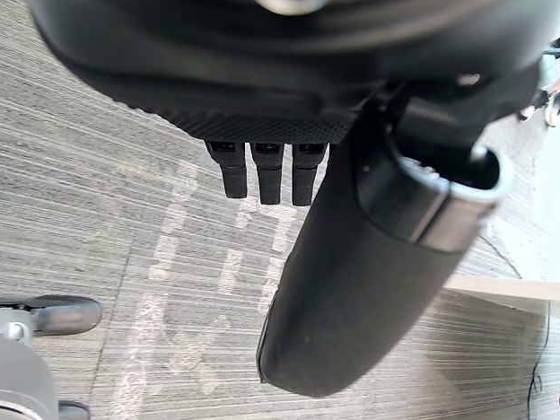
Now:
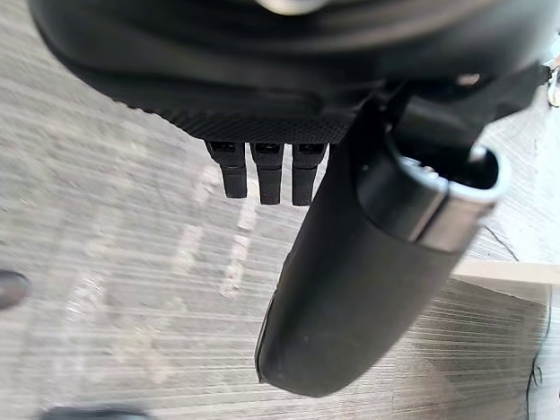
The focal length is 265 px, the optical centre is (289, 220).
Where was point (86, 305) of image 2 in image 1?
[148, 324]
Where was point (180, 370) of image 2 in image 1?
[224, 381]
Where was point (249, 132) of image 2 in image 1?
on the gripper
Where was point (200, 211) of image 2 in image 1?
[240, 236]
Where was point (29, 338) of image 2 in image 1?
[102, 356]
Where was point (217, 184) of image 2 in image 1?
[255, 211]
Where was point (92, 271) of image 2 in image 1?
[153, 293]
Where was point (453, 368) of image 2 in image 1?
[461, 377]
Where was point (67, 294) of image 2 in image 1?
[133, 315]
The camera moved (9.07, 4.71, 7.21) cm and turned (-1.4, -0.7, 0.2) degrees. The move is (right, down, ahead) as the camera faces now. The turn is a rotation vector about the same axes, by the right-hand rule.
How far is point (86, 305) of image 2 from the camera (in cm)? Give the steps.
Same point in image 1: (148, 324)
Lens distortion: small
Corrected for the turn = (148, 324) rotated by (1.4, 0.7, -0.2) degrees = (154, 316)
Shift in x = 154 - 86 = 68 px
Pixels from centre = 154 - 289 = -135 px
Depth = (focal length × move right - pixels from centre × move ahead) / shift = (265 × 9.07 - (-135) × 7.21) / 68 = (2403.55 - (-973.35)) / 68 = 3376.9 / 68 = 49.7 cm
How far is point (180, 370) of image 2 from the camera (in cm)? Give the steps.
Same point in image 1: (224, 381)
Lens distortion: small
Corrected for the turn = (224, 381) rotated by (1.4, 0.7, -0.2) degrees = (229, 372)
Shift in x = 229 - 180 = 49 px
Pixels from centre = 229 - 289 = -60 px
Depth = (focal length × move right - pixels from centre × move ahead) / shift = (265 × 9.07 - (-60) × 7.21) / 49 = (2403.55 - (-432.6)) / 49 = 2836.15 / 49 = 57.9 cm
